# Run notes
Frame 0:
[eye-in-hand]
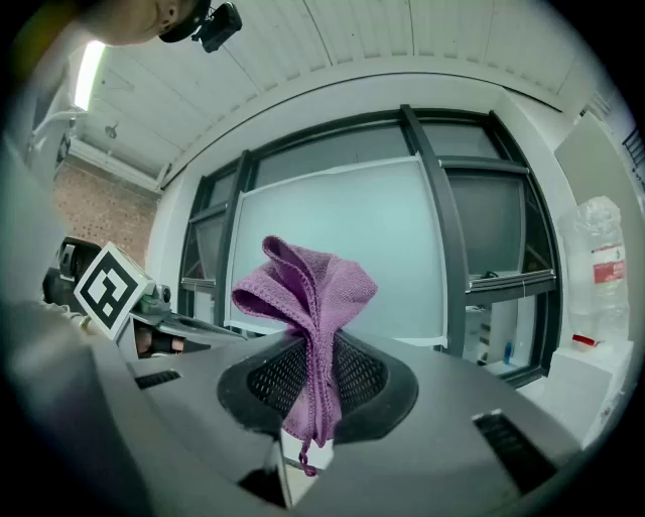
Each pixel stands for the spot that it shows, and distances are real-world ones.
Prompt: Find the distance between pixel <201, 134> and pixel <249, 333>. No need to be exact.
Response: My estimate is 222 centimetres.

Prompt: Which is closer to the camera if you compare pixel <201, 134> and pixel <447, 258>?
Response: Pixel <447, 258> is closest.

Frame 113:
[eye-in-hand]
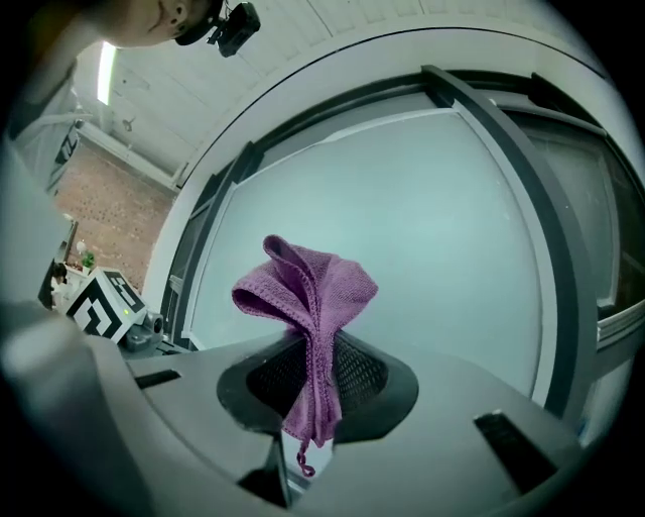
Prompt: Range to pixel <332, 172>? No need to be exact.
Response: Depth: 60 centimetres.

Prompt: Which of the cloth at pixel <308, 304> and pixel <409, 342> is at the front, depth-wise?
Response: Looks like the cloth at pixel <308, 304>.

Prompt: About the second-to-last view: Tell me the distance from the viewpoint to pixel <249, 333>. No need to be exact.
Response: 112 centimetres, roughly.

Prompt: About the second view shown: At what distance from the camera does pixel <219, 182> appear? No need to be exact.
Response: Its depth is about 183 centimetres.

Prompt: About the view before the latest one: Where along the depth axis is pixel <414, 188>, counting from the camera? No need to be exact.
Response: About 87 centimetres from the camera.

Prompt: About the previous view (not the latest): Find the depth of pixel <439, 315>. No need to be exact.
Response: Estimated at 70 centimetres.

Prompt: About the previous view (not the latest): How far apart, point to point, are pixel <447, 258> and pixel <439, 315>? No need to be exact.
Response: It comes to 32 centimetres.

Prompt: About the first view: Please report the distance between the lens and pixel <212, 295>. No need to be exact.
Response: I'd say 134 centimetres.

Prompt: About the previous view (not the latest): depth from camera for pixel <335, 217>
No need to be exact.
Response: Around 103 centimetres.

